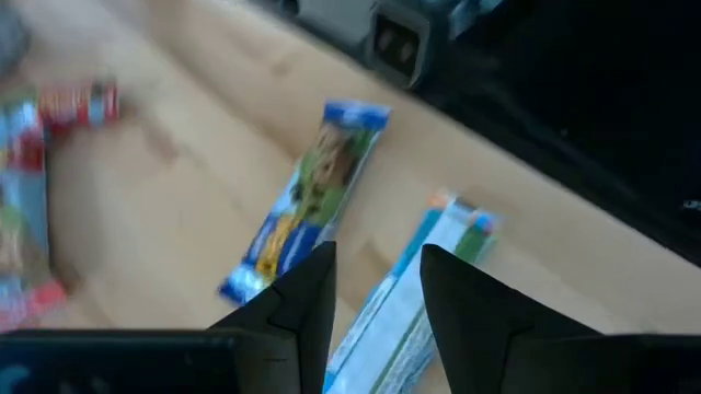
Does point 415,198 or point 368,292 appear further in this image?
point 415,198

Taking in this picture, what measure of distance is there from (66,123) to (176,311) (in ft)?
0.56

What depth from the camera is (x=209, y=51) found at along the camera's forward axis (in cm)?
29.3

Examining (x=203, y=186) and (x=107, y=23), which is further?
(x=107, y=23)

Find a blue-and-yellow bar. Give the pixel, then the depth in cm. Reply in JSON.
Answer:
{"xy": [312, 197], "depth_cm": 18.5}

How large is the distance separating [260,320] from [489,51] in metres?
0.23

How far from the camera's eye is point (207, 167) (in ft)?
0.72

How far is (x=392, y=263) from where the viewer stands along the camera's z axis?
181 mm

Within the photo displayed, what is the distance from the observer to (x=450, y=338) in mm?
83

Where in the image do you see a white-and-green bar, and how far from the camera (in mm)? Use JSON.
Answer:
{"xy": [395, 312], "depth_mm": 149}

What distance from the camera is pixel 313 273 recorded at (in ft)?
0.27

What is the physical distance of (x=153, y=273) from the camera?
0.595 ft

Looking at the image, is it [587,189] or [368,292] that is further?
[587,189]

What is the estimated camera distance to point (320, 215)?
0.591 ft

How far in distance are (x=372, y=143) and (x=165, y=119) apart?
0.15 meters

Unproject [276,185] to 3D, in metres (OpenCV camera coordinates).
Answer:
(-0.045, -0.009, 0.211)

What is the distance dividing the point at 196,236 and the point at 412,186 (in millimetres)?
124

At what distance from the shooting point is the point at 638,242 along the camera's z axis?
184 millimetres

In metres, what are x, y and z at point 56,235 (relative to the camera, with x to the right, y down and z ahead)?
(-0.166, 0.020, 0.196)
